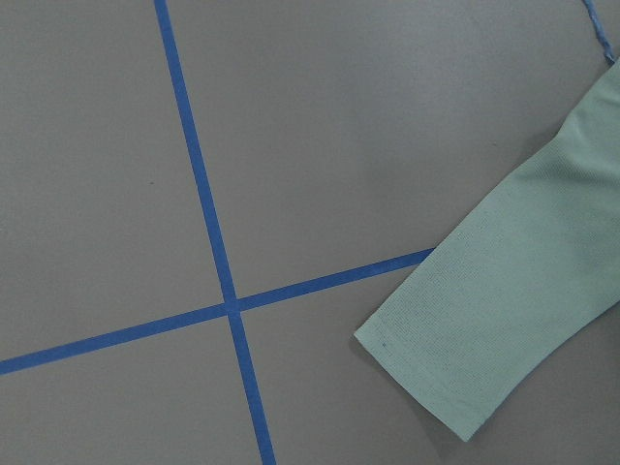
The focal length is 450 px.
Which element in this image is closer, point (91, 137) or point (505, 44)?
point (91, 137)

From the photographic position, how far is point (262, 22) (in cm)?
40.2

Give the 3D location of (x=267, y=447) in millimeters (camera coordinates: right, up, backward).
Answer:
(-32, -161, -341)

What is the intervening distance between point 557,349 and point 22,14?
535 mm

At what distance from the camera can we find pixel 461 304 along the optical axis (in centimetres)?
37.3

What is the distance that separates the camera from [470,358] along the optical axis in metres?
0.365

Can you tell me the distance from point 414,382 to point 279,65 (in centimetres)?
29.0

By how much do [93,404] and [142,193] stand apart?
16.5cm

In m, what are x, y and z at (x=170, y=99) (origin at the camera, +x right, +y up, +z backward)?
(-0.119, 0.115, -0.381)

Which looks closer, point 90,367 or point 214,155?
point 90,367

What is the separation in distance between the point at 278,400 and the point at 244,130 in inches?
8.73

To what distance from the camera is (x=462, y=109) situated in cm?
40.6

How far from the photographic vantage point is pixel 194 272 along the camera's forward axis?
0.358m

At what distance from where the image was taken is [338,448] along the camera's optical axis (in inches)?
13.64

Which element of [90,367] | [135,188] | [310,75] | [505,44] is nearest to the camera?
[90,367]

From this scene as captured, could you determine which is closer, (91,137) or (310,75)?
(91,137)

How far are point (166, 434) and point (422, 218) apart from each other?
265 millimetres

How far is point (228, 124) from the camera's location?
0.382 meters

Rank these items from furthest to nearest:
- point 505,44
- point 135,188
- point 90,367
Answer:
point 505,44
point 135,188
point 90,367

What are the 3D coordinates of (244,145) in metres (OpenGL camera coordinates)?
(-0.056, 0.075, -0.380)

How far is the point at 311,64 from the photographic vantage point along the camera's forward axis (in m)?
0.399

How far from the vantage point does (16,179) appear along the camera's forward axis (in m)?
0.357

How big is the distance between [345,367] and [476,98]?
10.46 inches
